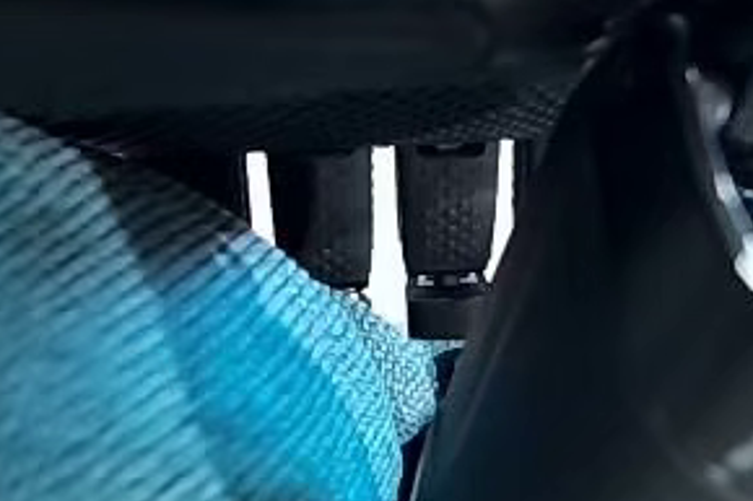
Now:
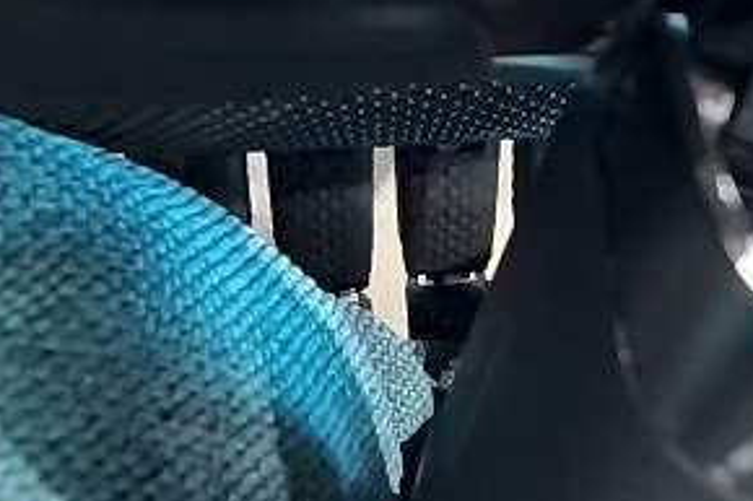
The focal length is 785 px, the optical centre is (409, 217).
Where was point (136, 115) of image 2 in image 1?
on the gripper
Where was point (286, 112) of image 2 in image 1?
on the gripper
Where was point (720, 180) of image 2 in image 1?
on the gripper
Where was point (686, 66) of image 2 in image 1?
on the gripper
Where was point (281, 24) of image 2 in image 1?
on the gripper
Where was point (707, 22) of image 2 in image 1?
on the gripper
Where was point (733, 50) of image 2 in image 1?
on the gripper
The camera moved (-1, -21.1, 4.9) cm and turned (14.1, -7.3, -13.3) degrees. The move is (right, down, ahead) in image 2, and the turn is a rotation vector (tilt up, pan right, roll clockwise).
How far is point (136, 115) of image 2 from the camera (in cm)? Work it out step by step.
Match in image 1: it moves with the camera, so can't triangulate
Estimated depth ≈ 7.8 cm
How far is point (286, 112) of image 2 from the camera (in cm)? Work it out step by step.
Match in image 1: it moves with the camera, so can't triangulate
Estimated depth ≈ 7.8 cm
